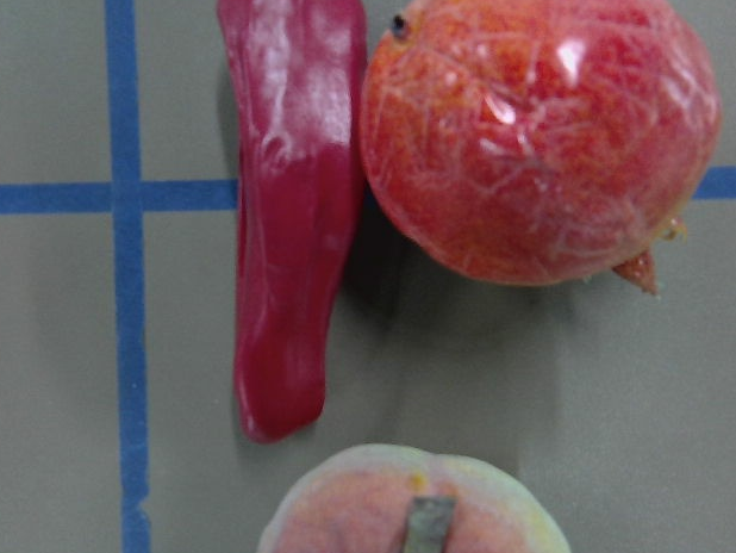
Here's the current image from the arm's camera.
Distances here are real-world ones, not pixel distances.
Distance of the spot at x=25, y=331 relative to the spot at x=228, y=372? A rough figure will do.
Close to 7 cm.

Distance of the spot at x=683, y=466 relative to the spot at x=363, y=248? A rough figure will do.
Close to 12 cm.

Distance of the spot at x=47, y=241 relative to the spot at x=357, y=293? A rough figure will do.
Close to 11 cm.

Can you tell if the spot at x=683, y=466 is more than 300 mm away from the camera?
No.

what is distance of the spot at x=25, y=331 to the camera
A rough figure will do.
That's 18 cm.

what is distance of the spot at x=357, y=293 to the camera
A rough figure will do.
About 18 cm.

